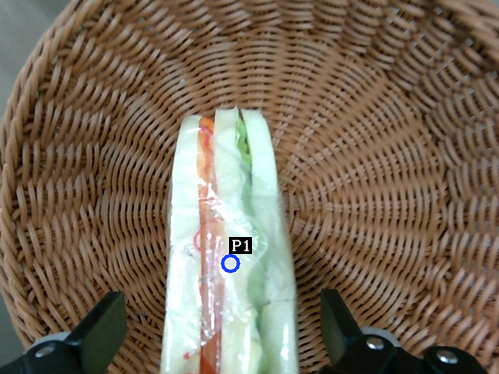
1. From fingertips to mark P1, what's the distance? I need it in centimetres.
Roughly 4.2 centimetres.
